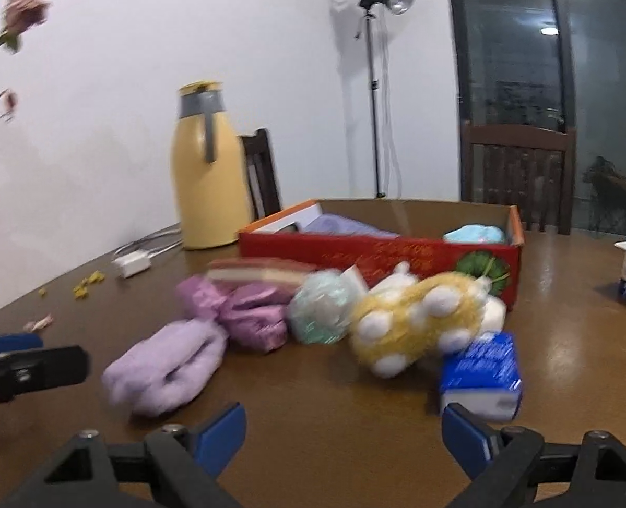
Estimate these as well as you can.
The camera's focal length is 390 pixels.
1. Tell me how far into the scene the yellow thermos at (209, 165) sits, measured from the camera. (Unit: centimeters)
66
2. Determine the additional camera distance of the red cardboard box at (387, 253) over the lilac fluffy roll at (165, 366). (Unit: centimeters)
14
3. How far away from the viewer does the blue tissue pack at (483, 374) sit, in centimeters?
23
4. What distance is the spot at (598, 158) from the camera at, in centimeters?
164
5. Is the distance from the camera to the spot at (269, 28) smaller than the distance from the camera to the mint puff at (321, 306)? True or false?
False.
